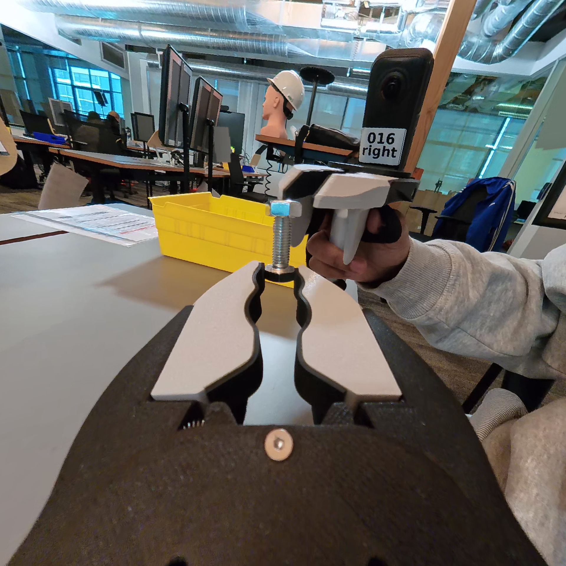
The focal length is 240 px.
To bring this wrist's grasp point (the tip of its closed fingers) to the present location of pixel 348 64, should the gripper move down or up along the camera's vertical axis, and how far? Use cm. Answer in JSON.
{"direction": "up", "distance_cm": 382.6}

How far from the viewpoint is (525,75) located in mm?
2937

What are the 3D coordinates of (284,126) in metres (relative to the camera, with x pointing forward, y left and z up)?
(1.594, -0.013, 1.048)

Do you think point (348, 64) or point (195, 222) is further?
point (348, 64)

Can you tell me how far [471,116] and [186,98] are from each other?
20.981 feet

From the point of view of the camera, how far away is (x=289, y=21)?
3.59 m

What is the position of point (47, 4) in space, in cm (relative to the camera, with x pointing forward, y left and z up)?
(428.5, 425.3, 501.9)

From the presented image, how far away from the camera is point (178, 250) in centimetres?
43.4

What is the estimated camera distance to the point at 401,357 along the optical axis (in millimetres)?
73

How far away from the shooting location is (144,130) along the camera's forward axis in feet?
10.04

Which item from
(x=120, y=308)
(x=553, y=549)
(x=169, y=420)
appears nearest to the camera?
(x=169, y=420)

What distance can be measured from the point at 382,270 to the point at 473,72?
181.52 inches

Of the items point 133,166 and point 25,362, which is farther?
point 133,166

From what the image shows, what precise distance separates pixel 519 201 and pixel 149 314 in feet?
17.70

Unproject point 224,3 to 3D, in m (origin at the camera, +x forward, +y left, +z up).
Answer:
(3.614, 0.886, 4.255)

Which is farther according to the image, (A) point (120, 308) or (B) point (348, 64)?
(B) point (348, 64)

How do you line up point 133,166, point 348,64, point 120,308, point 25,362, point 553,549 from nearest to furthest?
point 553,549
point 25,362
point 120,308
point 133,166
point 348,64

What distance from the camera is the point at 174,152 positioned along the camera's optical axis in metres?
2.68

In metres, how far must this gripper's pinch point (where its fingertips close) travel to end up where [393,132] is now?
0.17

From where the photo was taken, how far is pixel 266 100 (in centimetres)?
153.8

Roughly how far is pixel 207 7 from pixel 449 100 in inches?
181.42

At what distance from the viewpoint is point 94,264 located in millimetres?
380

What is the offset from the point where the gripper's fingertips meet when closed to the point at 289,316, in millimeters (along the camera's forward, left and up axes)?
(195, -11, -57)

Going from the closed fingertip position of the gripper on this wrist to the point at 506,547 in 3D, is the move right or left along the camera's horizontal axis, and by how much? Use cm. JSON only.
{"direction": "right", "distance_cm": 3.9}

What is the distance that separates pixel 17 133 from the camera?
12.306 ft

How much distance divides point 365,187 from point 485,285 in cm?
21.6

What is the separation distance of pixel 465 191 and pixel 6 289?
2.65m
